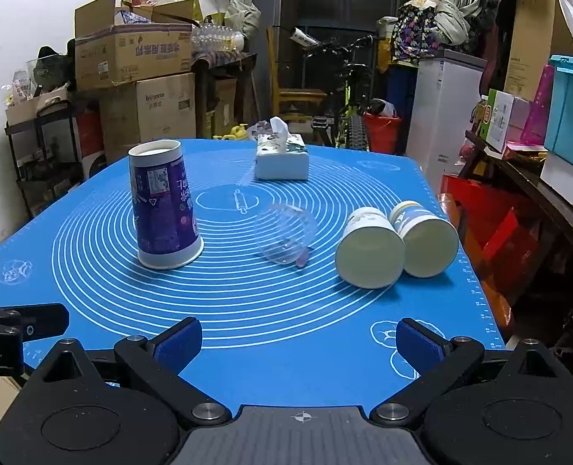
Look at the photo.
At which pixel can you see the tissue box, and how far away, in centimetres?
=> (282,158), 52.0 centimetres
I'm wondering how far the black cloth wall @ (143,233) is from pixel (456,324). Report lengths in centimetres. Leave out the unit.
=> Not found
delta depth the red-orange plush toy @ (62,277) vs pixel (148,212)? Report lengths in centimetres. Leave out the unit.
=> No red-orange plush toy in view
